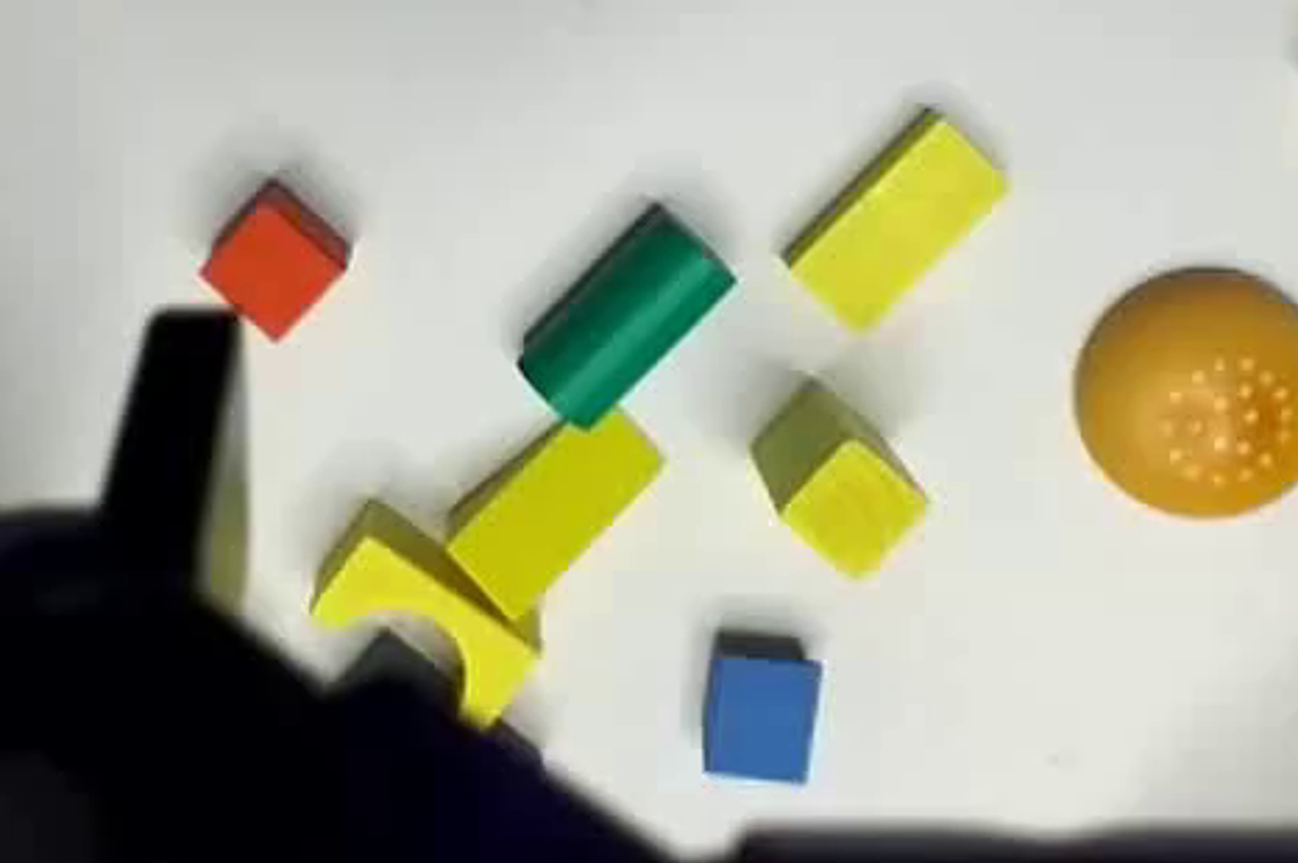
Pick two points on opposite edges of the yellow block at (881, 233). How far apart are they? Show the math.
Real size: about 5.8 cm
Endpoints: (819, 298), (970, 143)
Apparent size = sqrt((970 - 819)^2 + (298 - 143)^2) = 216 px
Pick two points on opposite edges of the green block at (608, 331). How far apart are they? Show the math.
Real size: about 5.9 cm
Endpoints: (544, 398), (697, 240)
Apparent size = sqrt((697 - 544)^2 + (398 - 240)^2) = 220 px
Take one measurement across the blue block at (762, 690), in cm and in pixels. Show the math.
Real size: about 4.0 cm
Endpoints: (752, 776), (769, 638)
Apparent size = sqrt((769 - 752)^2 + (776 - 638)^2) = 139 px
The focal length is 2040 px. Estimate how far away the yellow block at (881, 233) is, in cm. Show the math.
Depth = focal length * real size / apparent size = 2040 * 5.8 / 216 = 54.8 cm
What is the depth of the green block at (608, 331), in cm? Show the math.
Depth = focal length * real size / apparent size = 2040 * 5.9 / 220 = 54.7 cm
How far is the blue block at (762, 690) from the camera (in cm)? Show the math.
Depth = focal length * real size / apparent size = 2040 * 4.0 / 139 = 58.7 cm
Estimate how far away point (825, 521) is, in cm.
52.6
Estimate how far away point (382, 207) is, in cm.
57.9
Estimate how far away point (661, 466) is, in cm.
58.3
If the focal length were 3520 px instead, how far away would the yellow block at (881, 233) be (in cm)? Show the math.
Depth = focal length * real size / apparent size = 3520 * 5.8 / 216 = 94.5 cm
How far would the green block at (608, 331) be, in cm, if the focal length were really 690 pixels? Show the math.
Depth = focal length * real size / apparent size = 690 * 5.9 / 220 = 18.5 cm
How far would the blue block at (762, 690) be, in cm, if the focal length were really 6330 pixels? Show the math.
Depth = focal length * real size / apparent size = 6330 * 4.0 / 139 = 182.2 cm
